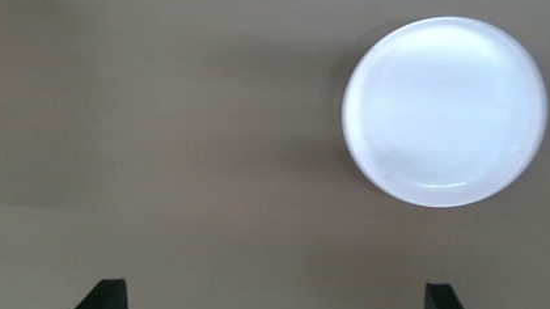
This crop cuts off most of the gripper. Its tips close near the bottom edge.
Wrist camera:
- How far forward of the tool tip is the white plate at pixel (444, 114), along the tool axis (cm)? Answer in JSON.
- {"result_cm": 32.7}
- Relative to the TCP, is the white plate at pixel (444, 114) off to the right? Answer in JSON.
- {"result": true}
